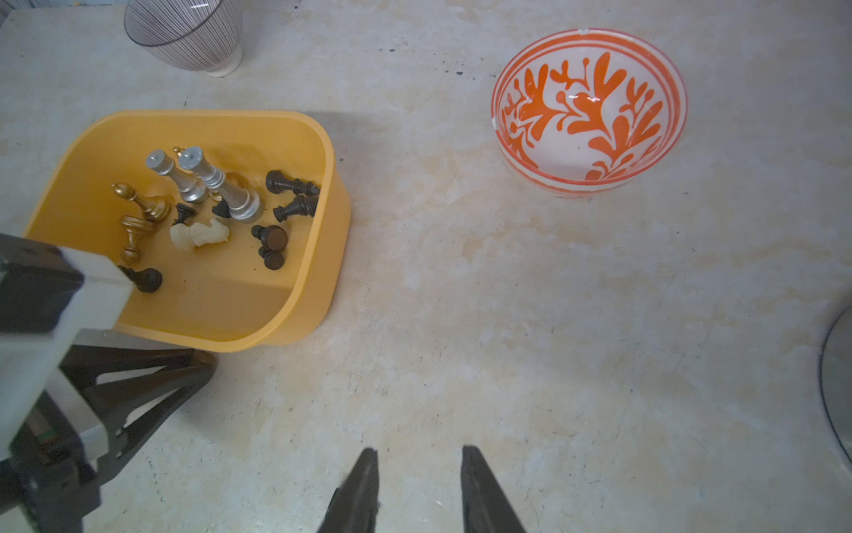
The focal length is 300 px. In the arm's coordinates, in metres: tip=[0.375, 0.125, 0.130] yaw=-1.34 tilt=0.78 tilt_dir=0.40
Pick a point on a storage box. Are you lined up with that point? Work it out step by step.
Storage box: pixel (323, 276)
Spot straight below the gripper: (451, 412)
Error right in the image ≈ -0.088 m
Error up in the image ≈ 0.085 m
Image right, in the arm's axes = (cos(yaw), sin(yaw)) = (cos(-1.34), sin(-1.34)) = (0.229, -0.973)
Image up, in the arm's axes = (-sin(yaw), cos(yaw)) = (0.973, 0.229)
Move = error right * image right + error up * image up = -0.088 * (0.229, -0.973) + 0.085 * (0.973, 0.229) = (0.063, 0.105) m
New position = tip + move = (0.375, 0.125) + (0.063, 0.105) = (0.438, 0.230) m
Length of the move = sqrt(0.063^2 + 0.105^2) = 0.122 m
Lined up (within 0.02 m)? 0.122 >= 0.02, so no
